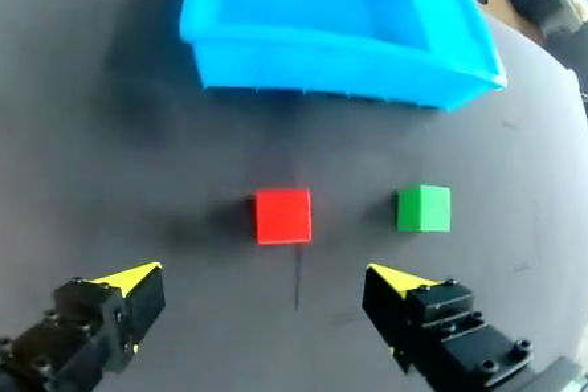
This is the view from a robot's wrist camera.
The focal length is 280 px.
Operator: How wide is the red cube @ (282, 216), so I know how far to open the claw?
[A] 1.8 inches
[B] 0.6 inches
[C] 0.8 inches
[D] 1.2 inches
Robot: D
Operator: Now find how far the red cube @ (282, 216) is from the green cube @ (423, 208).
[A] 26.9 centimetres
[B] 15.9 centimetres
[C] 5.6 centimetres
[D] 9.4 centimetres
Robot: D
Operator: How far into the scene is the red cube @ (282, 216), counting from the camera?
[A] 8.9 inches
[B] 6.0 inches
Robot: B
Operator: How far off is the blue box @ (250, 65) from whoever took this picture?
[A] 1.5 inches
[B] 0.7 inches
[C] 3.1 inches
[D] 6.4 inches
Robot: D
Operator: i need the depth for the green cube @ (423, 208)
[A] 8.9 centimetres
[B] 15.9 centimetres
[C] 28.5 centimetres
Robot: B
